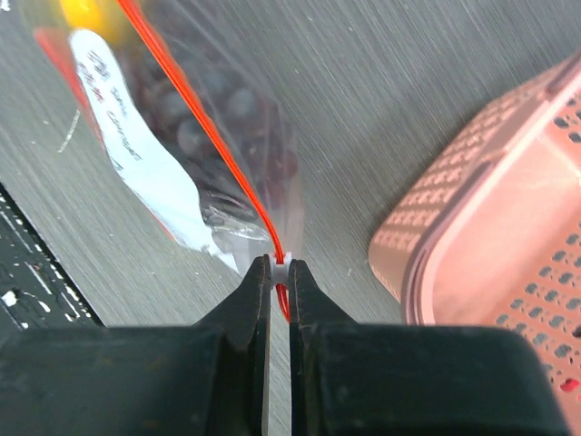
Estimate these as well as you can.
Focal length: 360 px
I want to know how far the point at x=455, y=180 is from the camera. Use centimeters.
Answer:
approx. 26.6 cm
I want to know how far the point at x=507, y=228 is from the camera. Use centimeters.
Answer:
approx. 38.2 cm
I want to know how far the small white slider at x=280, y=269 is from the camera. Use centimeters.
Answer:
approx. 14.0 cm
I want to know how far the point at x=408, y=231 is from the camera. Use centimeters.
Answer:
approx. 27.7 cm
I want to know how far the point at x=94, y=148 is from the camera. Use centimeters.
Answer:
approx. 34.9 cm
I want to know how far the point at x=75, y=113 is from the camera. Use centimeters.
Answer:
approx. 34.5 cm
